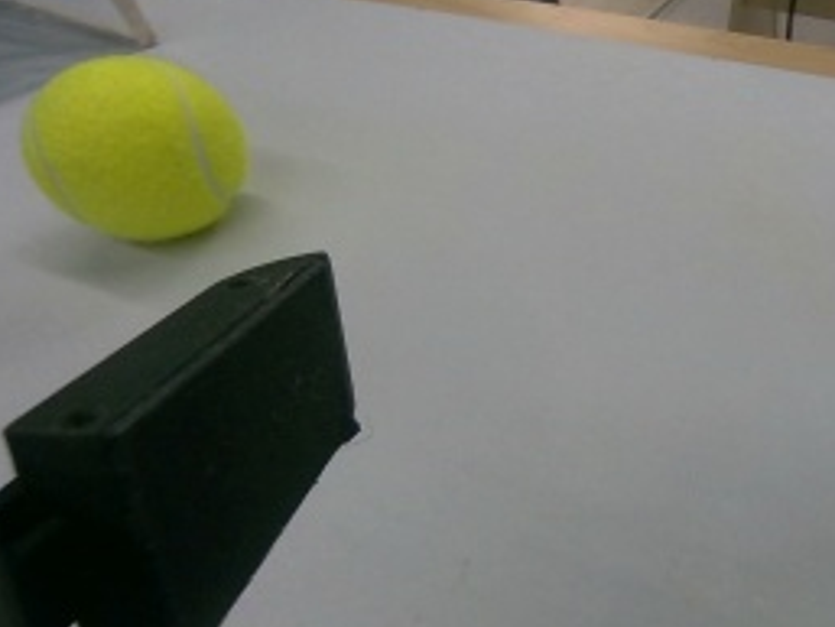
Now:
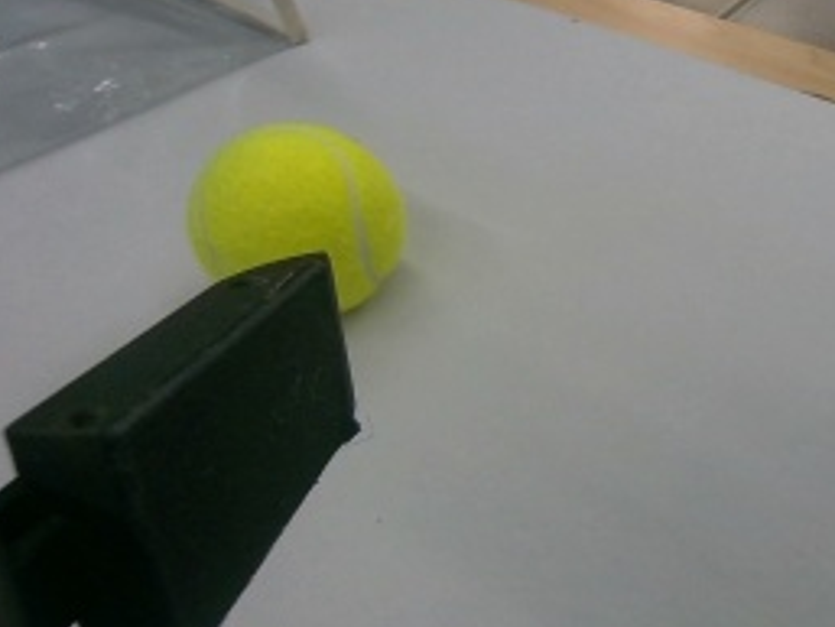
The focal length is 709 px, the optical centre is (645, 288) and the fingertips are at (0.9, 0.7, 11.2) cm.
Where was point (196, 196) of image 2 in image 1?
[27, 120]
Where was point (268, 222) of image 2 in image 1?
[102, 129]
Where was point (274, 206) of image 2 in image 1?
[105, 115]
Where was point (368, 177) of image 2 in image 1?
[202, 94]
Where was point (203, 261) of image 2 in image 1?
[40, 181]
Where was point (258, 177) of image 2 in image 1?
[88, 91]
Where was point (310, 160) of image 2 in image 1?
[141, 75]
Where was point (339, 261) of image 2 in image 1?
[179, 168]
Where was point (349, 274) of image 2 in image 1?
[189, 182]
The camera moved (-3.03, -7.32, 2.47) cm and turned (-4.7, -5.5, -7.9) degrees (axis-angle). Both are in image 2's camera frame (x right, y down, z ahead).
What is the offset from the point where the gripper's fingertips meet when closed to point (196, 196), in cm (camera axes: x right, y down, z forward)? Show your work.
In image 1: (27, 120)
Lens distortion: small
Corrected for the turn = (27, 120) rotated by (4.7, 5.5, 7.9) degrees = (154, -4)
Shift in y = -4 - 196 = -200 px
Pixels from centre = -4 - 288 = -292 px
Depth = (focal length * move down - pixels from centre * move ahead) / shift = (709 * (-7.32) - (-292) * 2.47) / (-200) = (-5189.88 - (-721.24)) / (-200) = -4468.64 / (-200) = 22.3 cm
Right of the camera = (x - centre x) * depth / focal length = (196 - 645) * 22.3 / 709 = -14.1 cm
Down from the camera = (y - centre y) * depth / focal length = (196 - 288) * 22.3 / 709 = -2.9 cm
From the fingertips = (right, down, depth) - fingertips = (-14.1, -2.9, 22.3) - (0.9, 0.7, 11.2) = (-15.0, -3.6, 11.1) cm
Between the fingers? no
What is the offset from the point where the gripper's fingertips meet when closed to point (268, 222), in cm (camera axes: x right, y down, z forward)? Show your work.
In image 1: (102, 129)
Lens distortion: small
Corrected for the turn = (102, 129) rotated by (4.7, 5.5, 7.9) degrees = (220, 13)
Shift in y = 13 - 222 = -209 px
Pixels from centre = 13 - 288 = -275 px
Depth = (focal length * move down - pixels from centre * move ahead) / shift = (709 * (-7.32) - (-275) * 2.47) / (-209) = (-5189.88 - (-679.25)) / (-209) = -4510.63 / (-209) = 21.6 cm
Right of the camera = (x - centre x) * depth / focal length = (268 - 645) * 21.6 / 709 = -11.5 cm
Down from the camera = (y - centre y) * depth / focal length = (222 - 288) * 21.6 / 709 = -2.0 cm
From the fingertips = (right, down, depth) - fingertips = (-11.5, -2.0, 21.6) - (0.9, 0.7, 11.2) = (-12.4, -2.7, 10.4) cm
Between the fingers? no
